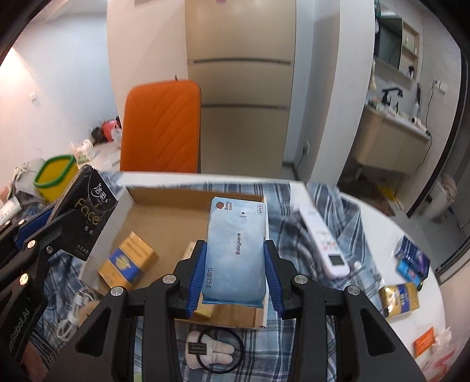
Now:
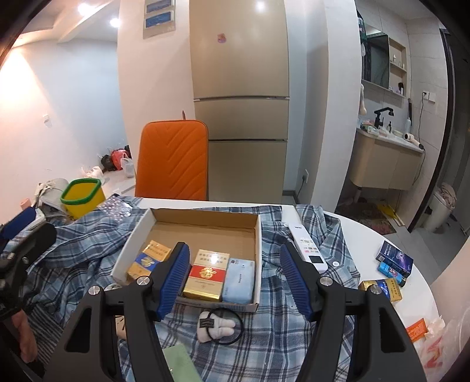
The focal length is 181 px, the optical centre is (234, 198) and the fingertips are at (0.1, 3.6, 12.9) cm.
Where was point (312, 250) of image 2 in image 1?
[331, 246]
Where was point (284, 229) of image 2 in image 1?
[294, 214]
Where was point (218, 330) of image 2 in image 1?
[212, 356]
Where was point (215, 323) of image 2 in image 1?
[208, 349]
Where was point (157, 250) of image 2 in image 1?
[134, 246]
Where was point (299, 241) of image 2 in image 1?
[315, 234]
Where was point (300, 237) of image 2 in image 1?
[315, 228]
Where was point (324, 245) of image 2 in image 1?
[342, 238]
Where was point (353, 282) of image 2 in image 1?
[375, 288]
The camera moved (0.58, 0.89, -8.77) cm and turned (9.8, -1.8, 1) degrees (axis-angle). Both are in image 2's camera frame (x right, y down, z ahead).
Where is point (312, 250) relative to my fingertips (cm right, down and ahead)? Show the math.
Match in image 1: (331, 246)
Lens distortion: too large to triangulate
Depth ≈ 28.7 cm
Right of the camera ≈ 13.7 cm
Down from the camera ≈ 9.2 cm
Offset = (right, down, depth) - fingertips = (13.7, 9.2, 28.7) - (0.1, 3.6, 12.9) = (13.6, 5.6, 15.8) cm
Would the fingertips close on that exact spot? no
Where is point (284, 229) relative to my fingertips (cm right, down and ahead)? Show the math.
Match in image 1: (294, 214)
Lens distortion: small
Without the rotation = (294, 214) rotated by (-9.8, 1.8, -1) degrees = (303, 245)
Parallax in x = 303 - 284 = 19 px
Pixels from centre = 303 - 234 = 69 px
Depth = (focal length * move right - pixels from centre * move ahead) / parallax = (181 * 0.58 - 69 * (-8.77)) / 19 = (104.98 - (-605.13)) / 19 = 710.11 / 19 = 37.4 cm
Right of the camera ≈ 10.6 cm
Down from the camera ≈ 6.7 cm
Offset = (right, down, depth) - fingertips = (10.6, 6.7, 37.4) - (0.1, 3.6, 12.9) = (10.5, 3.1, 24.5) cm
Would the fingertips close on that exact spot? no
